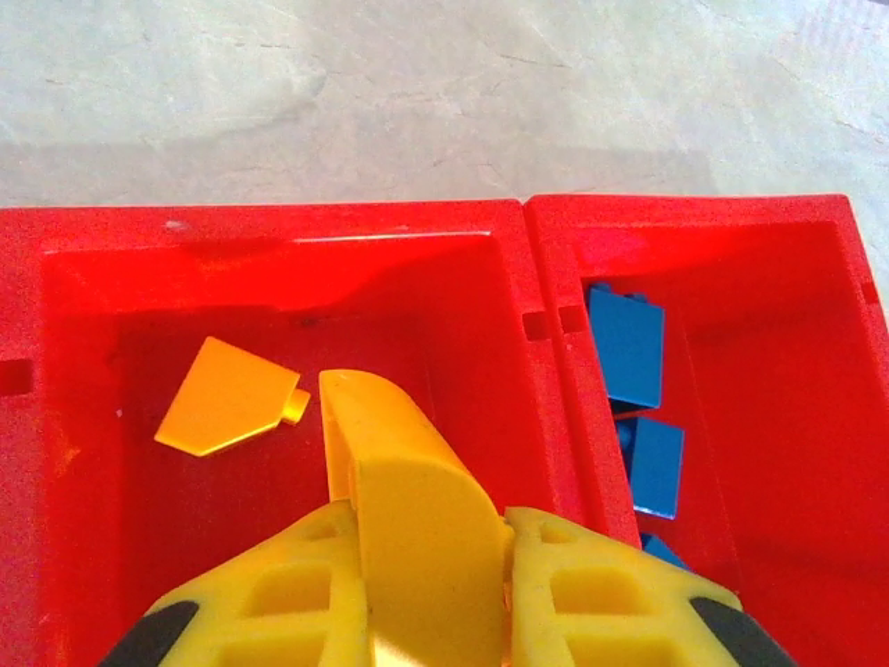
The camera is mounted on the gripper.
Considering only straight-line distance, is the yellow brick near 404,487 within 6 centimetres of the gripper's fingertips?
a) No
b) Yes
b
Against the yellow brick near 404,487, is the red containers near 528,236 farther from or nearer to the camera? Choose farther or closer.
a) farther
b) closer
a
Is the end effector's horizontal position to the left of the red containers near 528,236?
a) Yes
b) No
a
